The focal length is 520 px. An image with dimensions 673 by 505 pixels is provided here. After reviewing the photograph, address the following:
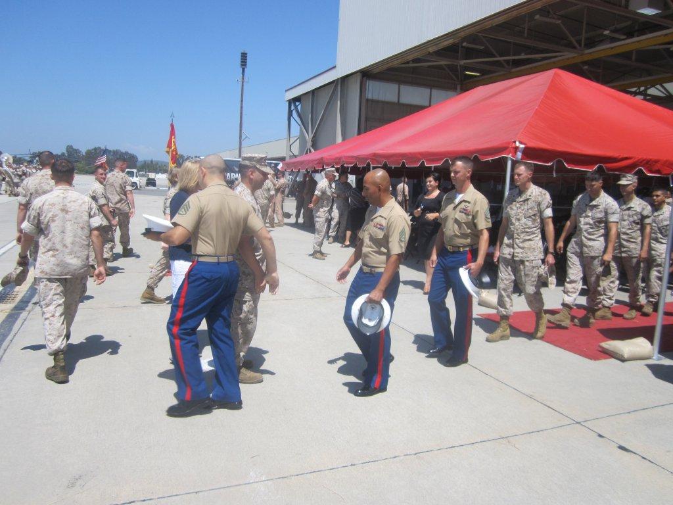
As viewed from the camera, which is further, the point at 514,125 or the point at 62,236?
the point at 514,125

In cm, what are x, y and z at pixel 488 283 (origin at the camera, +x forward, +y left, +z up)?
(730, -215, -43)

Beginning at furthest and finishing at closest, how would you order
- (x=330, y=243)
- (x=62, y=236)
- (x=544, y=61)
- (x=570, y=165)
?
(x=544, y=61), (x=330, y=243), (x=570, y=165), (x=62, y=236)

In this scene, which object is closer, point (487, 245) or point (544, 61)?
point (487, 245)

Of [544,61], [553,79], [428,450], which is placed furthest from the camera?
[544,61]

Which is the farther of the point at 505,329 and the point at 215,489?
the point at 505,329

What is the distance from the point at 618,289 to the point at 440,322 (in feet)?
17.7

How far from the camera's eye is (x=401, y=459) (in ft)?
10.0

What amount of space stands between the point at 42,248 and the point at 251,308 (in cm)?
166

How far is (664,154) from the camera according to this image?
7805 mm

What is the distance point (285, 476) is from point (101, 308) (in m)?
4.02

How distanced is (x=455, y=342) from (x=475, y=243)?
905mm

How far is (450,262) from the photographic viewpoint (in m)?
4.63

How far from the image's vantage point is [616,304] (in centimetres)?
759

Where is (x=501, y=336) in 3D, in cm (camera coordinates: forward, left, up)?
(545, -174, -88)

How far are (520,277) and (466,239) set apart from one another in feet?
3.72

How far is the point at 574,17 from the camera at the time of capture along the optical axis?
52.0 ft

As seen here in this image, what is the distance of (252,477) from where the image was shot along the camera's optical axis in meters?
2.81

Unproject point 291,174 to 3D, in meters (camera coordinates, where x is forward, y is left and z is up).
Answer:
(35.72, 3.11, 5.38)

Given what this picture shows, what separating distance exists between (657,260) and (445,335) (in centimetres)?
390

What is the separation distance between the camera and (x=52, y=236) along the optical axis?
3.96 metres

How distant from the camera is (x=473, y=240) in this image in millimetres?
4621

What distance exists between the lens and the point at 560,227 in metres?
11.1
